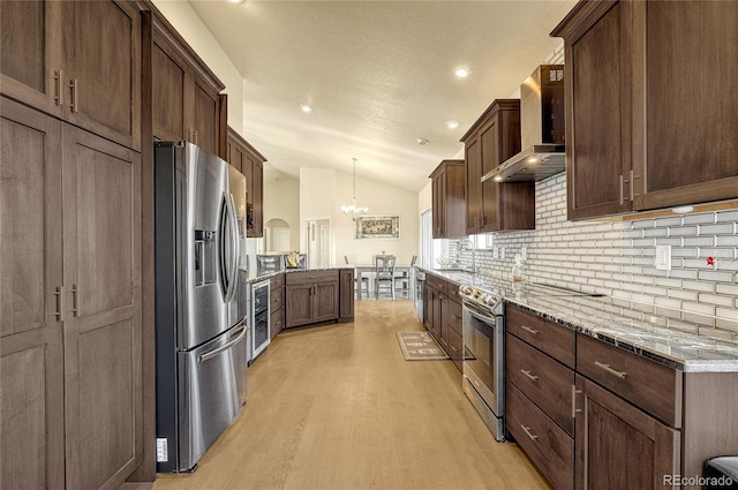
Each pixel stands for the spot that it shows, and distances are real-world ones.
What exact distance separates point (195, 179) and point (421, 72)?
253 cm

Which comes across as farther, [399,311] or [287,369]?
[399,311]

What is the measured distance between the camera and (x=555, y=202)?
3098 millimetres

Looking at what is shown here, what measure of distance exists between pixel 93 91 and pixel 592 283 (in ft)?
9.69

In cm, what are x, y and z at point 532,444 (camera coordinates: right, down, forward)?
(88, 108, 213)

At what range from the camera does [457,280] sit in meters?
3.93

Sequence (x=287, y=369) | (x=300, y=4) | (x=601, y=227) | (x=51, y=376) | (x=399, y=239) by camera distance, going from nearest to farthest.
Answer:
1. (x=51, y=376)
2. (x=601, y=227)
3. (x=300, y=4)
4. (x=287, y=369)
5. (x=399, y=239)

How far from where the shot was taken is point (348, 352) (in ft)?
15.3

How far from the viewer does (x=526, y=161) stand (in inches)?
104

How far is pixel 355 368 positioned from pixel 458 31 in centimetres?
320

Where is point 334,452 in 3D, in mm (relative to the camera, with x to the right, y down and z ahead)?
(-208, 1272, 2416)

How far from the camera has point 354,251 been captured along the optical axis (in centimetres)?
1102

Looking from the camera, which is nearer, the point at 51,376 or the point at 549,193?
the point at 51,376

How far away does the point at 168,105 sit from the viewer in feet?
7.94

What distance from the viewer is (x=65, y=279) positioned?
1558 millimetres

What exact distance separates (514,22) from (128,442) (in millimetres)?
3505

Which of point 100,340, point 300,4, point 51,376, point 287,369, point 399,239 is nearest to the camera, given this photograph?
point 51,376

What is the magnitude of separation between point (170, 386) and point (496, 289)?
2241mm

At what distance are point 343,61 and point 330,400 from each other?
3230mm

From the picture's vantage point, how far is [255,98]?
227 inches

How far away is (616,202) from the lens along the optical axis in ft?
5.82

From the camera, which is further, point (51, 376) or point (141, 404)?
point (141, 404)

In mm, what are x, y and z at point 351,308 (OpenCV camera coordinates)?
(-294, 1043, 6484)
